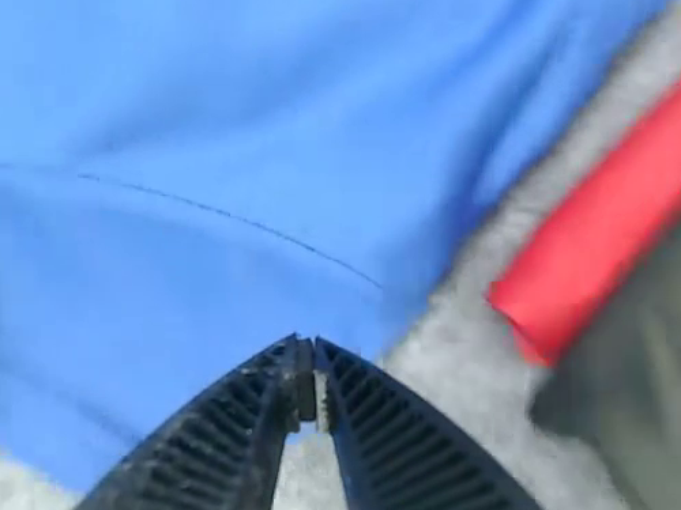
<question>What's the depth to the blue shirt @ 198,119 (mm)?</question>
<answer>146 mm.</answer>
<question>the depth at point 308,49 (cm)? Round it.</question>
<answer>14 cm.</answer>
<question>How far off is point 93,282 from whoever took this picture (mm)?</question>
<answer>161 mm.</answer>
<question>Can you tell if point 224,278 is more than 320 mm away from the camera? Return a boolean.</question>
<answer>False</answer>
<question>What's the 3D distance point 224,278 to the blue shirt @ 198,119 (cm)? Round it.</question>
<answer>4 cm.</answer>
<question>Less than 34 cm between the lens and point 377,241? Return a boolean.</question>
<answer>True</answer>
